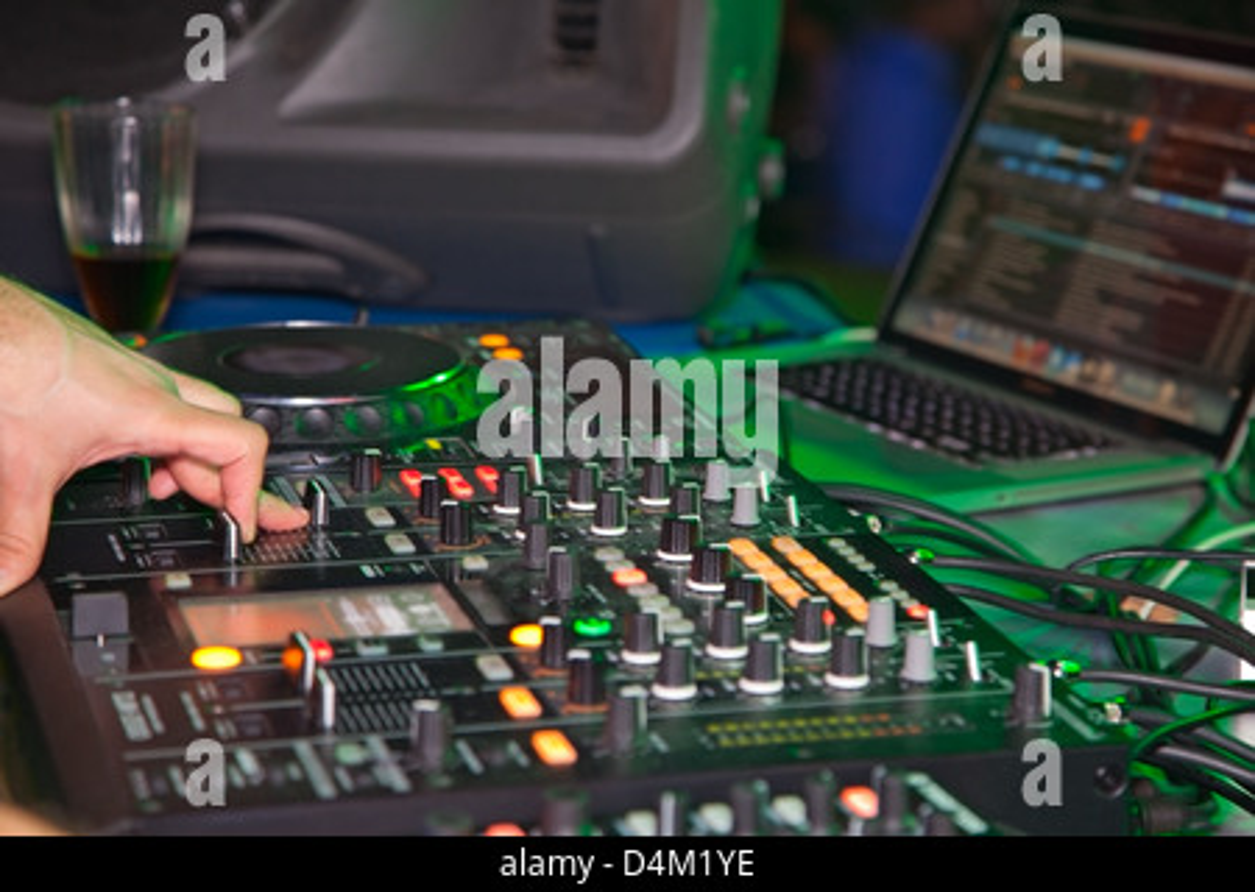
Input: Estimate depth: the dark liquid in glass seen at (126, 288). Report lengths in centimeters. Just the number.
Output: 194.7
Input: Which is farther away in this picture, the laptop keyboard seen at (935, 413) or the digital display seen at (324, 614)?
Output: laptop keyboard
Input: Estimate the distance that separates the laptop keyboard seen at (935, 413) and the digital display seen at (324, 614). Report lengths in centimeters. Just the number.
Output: 69.6
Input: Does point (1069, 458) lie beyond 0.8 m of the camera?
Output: yes
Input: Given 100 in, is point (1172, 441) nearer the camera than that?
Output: yes
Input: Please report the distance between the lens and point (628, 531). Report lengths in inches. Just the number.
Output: 55.5
